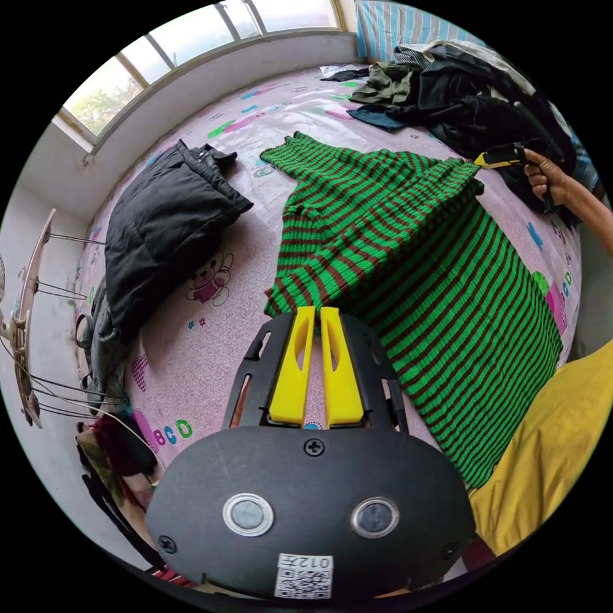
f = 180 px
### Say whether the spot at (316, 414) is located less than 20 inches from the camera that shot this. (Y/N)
Y

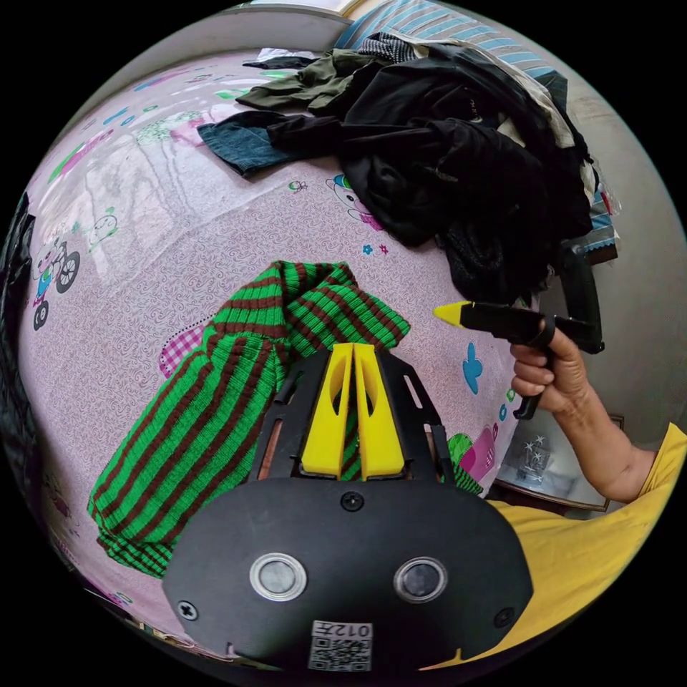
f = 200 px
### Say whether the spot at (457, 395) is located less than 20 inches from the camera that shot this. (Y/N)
Y

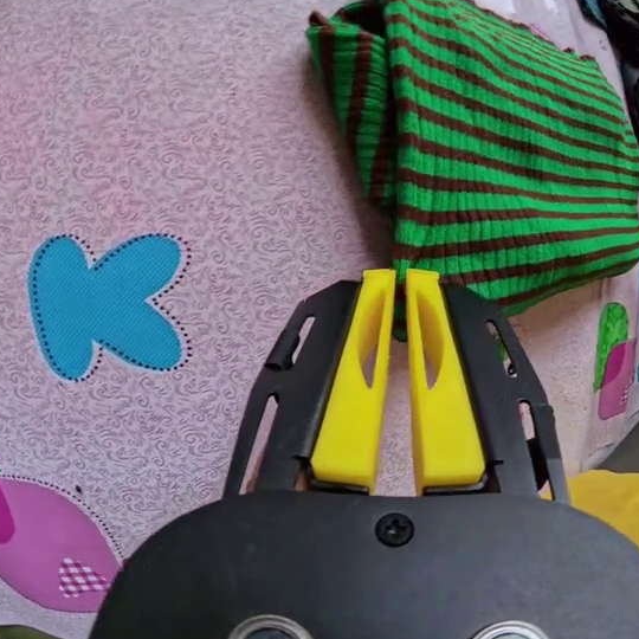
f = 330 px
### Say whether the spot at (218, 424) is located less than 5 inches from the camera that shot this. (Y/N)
N

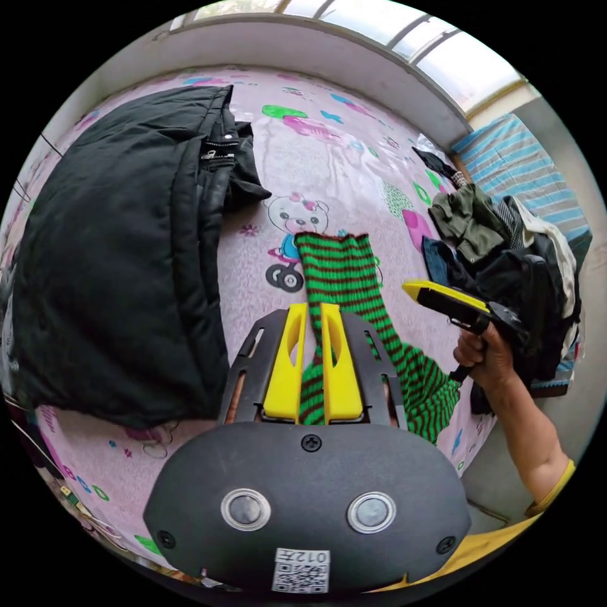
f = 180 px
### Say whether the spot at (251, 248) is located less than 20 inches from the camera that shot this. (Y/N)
Y

